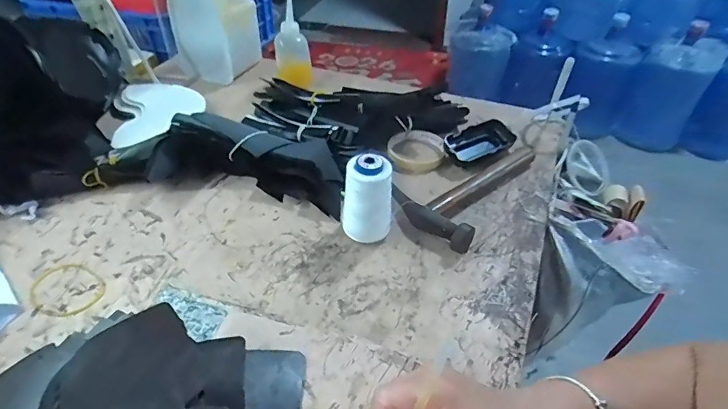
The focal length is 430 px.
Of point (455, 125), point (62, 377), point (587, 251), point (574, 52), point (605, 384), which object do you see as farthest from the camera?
point (574, 52)

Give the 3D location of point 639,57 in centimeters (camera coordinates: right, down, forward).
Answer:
(99.8, -53.6, 162.8)

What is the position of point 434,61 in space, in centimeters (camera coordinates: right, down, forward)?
(38.2, -78.6, 240.4)

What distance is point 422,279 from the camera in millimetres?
467

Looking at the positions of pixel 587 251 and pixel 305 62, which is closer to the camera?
pixel 587 251

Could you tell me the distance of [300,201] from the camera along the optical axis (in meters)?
0.547

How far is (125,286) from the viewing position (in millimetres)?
454

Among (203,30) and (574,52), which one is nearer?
(203,30)

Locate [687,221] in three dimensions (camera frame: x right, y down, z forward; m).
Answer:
(0.908, 0.050, 1.256)

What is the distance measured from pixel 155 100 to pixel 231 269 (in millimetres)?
380

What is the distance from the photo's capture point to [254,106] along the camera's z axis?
2.249ft

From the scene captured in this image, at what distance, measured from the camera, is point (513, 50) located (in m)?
1.774

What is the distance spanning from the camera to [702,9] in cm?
138.1

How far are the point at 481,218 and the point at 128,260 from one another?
1.394 feet

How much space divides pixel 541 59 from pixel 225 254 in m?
1.695

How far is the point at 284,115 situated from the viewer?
676 mm

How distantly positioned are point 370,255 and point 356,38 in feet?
8.074

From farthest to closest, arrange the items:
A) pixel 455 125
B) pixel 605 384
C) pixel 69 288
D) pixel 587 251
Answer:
1. pixel 455 125
2. pixel 587 251
3. pixel 69 288
4. pixel 605 384

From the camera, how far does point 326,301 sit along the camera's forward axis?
44.5cm

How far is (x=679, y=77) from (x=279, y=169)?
1.643m

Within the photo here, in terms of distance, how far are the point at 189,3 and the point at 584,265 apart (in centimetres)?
73.7

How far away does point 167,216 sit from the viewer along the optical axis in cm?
53.4

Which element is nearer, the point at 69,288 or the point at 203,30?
the point at 69,288
